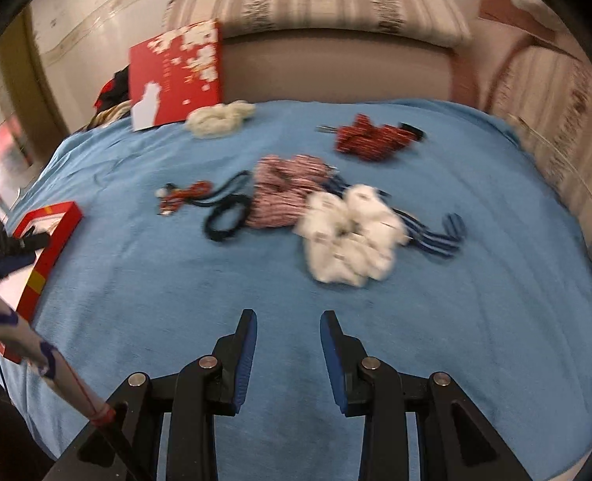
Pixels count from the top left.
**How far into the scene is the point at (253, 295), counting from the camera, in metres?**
about 0.182 metres

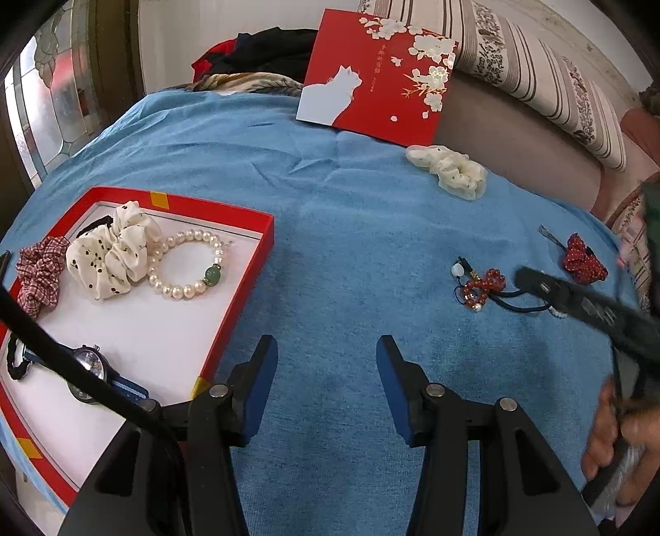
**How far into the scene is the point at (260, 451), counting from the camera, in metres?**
about 0.116 metres

